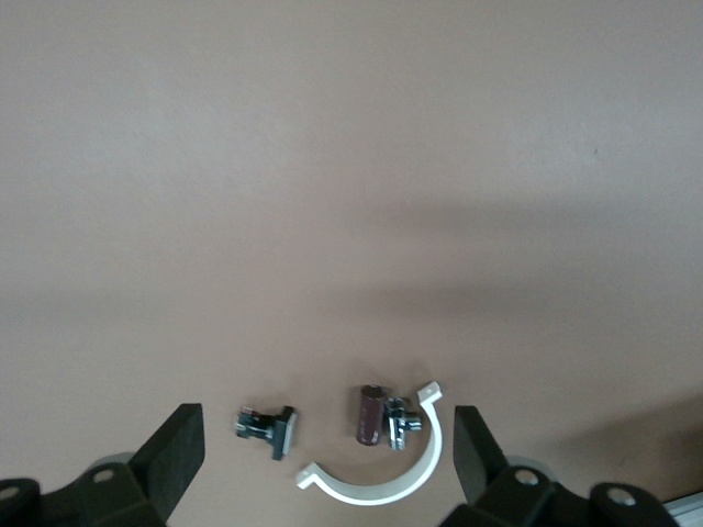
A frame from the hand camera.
- Lateral offset, tool tip to the white curved clip (inches)?
= 2.1 to the right
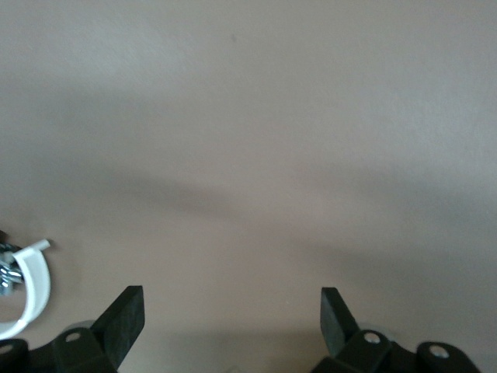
- Lateral offset, tool tip to the white curved clip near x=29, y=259 (inches)?
= 9.4 to the left
